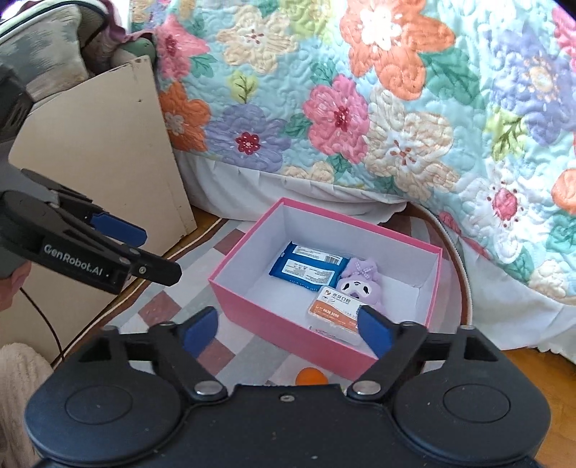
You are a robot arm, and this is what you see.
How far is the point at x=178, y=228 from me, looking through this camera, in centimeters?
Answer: ~54.1 cm.
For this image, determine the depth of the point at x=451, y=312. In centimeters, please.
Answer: ~37.1 cm.
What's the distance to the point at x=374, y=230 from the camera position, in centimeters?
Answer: ~40.1 cm.
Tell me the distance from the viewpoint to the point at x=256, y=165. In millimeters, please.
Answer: ~502 mm.
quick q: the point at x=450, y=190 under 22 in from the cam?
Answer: Yep.
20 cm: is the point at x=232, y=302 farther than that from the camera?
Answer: Yep.
